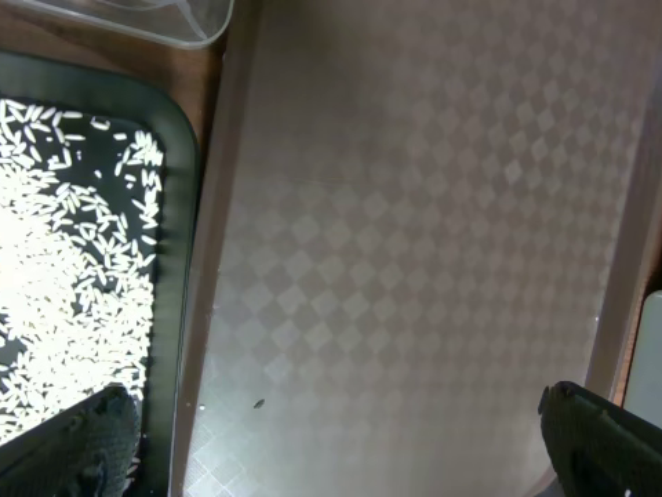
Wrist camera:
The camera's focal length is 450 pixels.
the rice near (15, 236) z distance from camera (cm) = 17.1
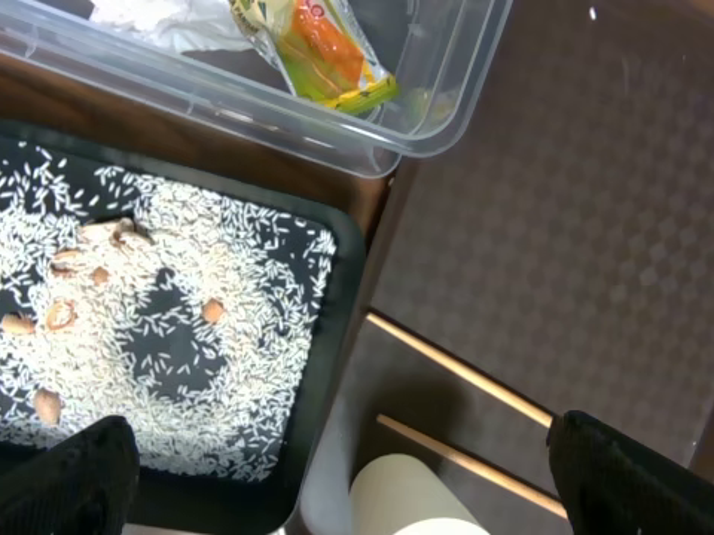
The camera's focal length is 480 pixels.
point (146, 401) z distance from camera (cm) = 27.7
